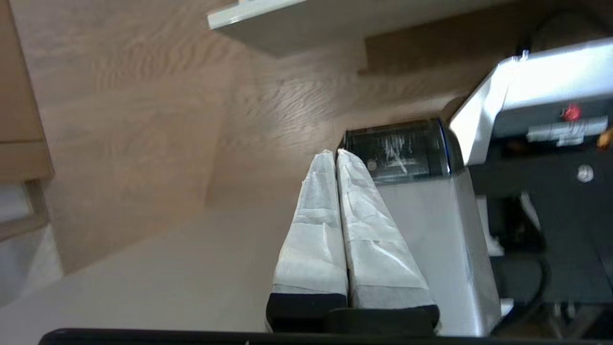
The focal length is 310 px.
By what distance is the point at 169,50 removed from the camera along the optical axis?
1.056 meters

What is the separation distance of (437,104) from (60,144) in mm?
1426

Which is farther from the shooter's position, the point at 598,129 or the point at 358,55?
the point at 358,55

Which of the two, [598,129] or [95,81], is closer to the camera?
[598,129]

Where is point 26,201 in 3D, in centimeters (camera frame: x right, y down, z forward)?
(-119.5, 10.4, 131.8)

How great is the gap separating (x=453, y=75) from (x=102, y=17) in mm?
1198

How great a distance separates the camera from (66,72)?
1.186m

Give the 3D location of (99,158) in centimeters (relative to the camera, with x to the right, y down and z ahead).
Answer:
(-81.5, -7.2, 122.0)

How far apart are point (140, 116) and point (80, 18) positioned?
1.360 ft

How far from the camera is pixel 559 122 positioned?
61.5 centimetres

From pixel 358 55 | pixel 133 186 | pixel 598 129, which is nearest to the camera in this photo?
pixel 598 129

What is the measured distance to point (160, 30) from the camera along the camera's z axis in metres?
1.052

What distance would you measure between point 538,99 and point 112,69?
1.309 meters

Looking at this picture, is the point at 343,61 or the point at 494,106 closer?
the point at 494,106

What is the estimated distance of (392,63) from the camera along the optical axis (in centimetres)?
90.0

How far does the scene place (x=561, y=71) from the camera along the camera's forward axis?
60.5cm

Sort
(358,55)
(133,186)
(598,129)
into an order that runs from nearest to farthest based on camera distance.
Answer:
1. (598,129)
2. (358,55)
3. (133,186)

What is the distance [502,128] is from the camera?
64.4 centimetres

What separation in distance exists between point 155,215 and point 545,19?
4.532 ft

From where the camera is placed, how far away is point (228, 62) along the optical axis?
1011 millimetres

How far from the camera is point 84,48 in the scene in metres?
1.145

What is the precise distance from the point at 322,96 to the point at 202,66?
1.378ft

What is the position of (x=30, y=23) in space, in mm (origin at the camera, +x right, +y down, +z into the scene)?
(-1053, -588, 1185)
